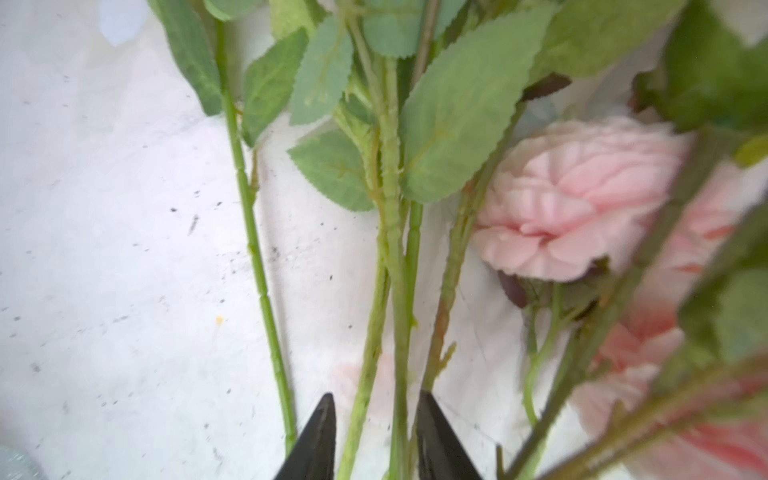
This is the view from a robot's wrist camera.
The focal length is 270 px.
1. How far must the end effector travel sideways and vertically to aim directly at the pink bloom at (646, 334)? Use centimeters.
8.2 to the right, 3.0 up
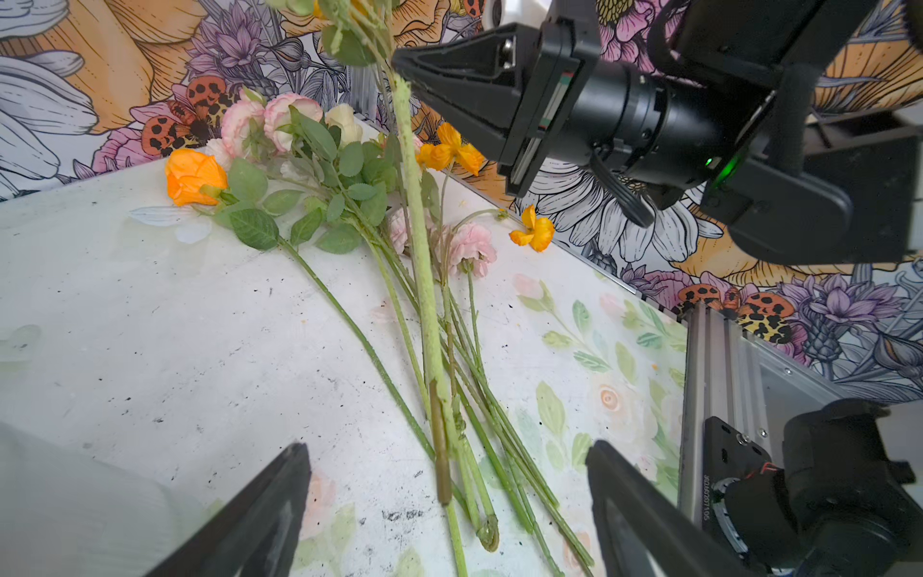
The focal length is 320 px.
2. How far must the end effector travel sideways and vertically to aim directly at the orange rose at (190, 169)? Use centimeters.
29.2 to the left, 2.7 up
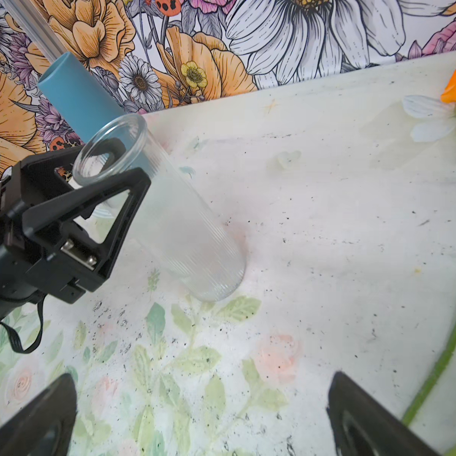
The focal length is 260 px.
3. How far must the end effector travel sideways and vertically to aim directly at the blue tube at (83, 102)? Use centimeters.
18.7 to the left, 8.7 up
